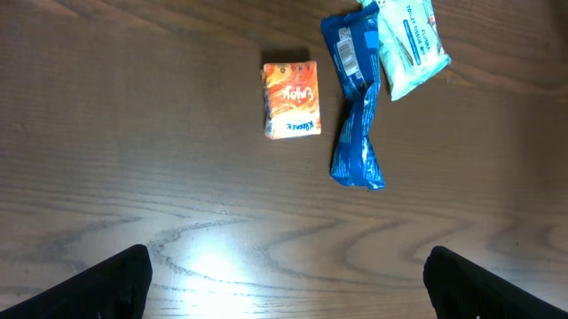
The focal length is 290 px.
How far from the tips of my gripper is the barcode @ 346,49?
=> about 9.9 inches
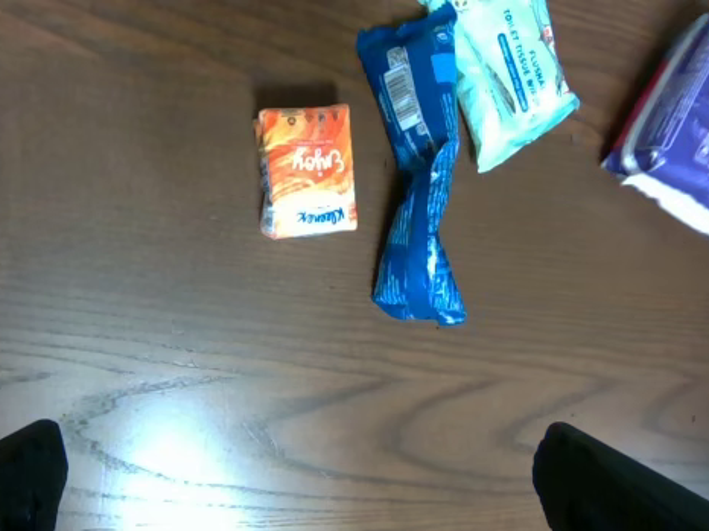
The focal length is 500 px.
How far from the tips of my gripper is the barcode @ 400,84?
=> about 9.9 inches
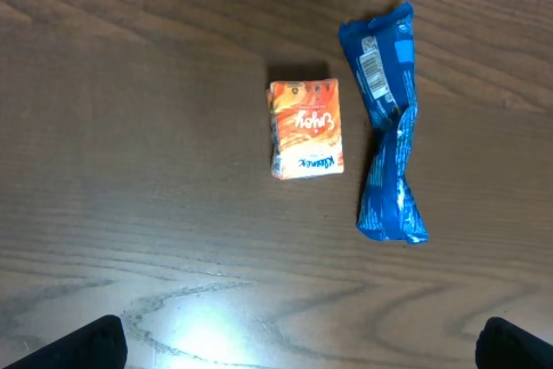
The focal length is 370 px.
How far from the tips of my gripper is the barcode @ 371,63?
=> about 9.9 inches
